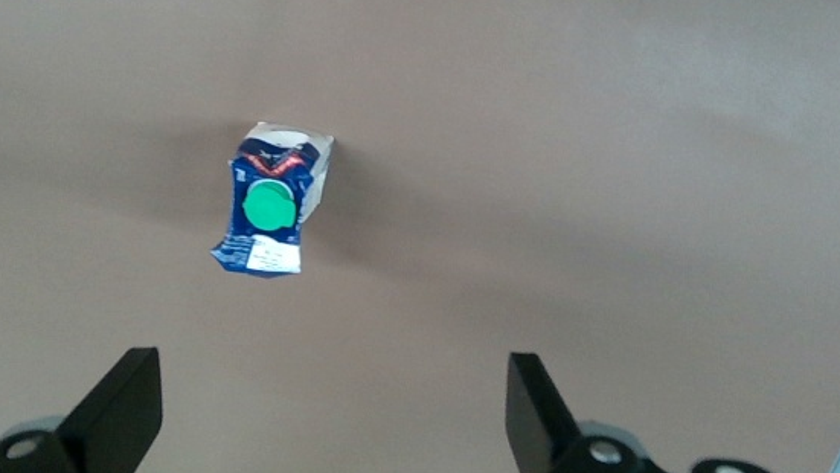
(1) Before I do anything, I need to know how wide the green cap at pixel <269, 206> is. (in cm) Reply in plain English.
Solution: Measured across, the green cap at pixel <269, 206> comes to 3.6 centimeters.
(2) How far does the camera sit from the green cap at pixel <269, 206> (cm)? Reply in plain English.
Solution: The green cap at pixel <269, 206> sits 40.1 centimeters from the camera.
